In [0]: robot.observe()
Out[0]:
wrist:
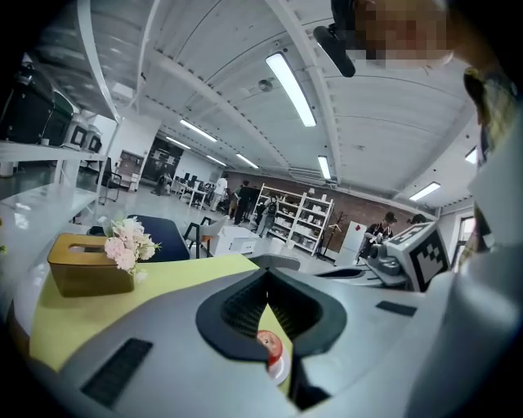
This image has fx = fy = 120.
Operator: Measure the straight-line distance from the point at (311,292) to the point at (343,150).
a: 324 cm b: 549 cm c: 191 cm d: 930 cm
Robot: a
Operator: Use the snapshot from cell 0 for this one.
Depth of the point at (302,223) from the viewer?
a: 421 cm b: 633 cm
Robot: a
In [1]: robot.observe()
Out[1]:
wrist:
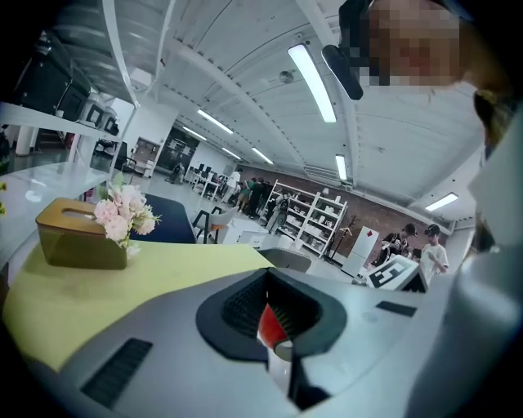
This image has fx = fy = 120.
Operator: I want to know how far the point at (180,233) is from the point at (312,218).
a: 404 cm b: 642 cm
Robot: a
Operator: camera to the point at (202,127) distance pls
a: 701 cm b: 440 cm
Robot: b
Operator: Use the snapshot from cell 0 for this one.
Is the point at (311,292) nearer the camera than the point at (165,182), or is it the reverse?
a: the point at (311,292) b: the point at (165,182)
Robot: a
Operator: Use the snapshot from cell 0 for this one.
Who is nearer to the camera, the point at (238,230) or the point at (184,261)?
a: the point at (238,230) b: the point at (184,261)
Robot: b
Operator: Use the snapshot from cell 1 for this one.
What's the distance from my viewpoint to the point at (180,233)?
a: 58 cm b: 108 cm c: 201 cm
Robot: a
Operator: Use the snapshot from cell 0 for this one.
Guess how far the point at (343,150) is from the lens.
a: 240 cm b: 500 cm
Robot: a
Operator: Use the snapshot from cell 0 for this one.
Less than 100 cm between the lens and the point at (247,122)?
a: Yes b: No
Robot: b
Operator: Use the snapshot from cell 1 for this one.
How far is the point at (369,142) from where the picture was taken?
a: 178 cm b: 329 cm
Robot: a
